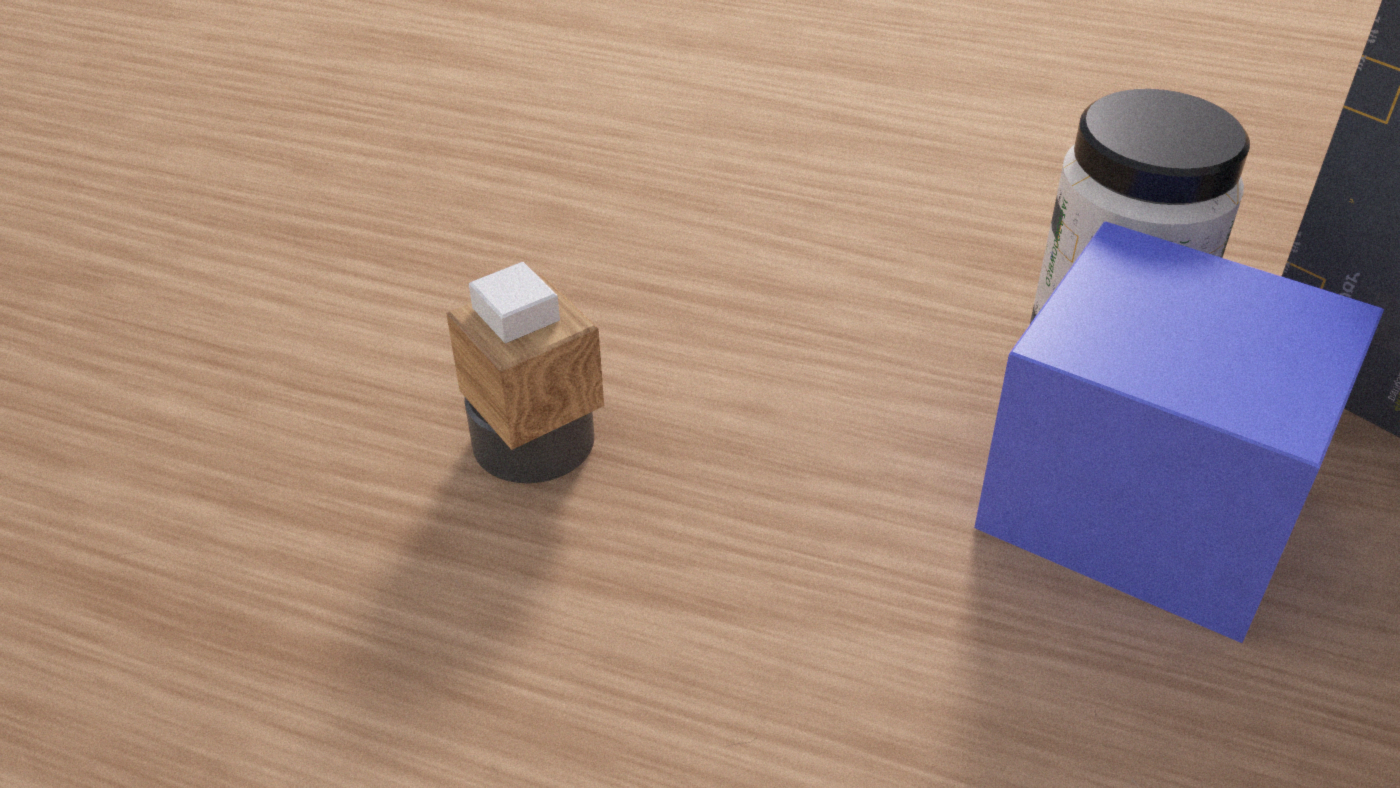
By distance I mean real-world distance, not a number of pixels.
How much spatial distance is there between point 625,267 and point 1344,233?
28.8 centimetres

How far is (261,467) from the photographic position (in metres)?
0.490

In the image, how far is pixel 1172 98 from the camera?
0.484 m

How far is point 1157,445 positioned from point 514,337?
210 mm

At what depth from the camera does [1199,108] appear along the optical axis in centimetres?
47.9

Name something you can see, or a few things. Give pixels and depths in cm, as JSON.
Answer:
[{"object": "box", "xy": [1170, 423], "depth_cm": 39.1}]

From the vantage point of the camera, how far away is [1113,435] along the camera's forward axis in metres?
0.405

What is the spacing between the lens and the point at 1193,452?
39.2 centimetres

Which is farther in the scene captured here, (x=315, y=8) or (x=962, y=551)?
(x=315, y=8)

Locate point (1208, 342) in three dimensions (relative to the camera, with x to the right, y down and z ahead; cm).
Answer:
(16.1, -1.6, 41.2)

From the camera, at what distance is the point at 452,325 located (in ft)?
1.491

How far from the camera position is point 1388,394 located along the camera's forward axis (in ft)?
1.614

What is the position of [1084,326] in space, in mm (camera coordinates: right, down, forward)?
(123, -22, 418)

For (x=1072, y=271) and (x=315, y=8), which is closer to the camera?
(x=1072, y=271)

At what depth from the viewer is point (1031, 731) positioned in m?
0.402

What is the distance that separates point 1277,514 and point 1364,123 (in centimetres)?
15.5

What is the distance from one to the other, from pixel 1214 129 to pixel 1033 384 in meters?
0.134

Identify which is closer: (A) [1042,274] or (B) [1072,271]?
(B) [1072,271]
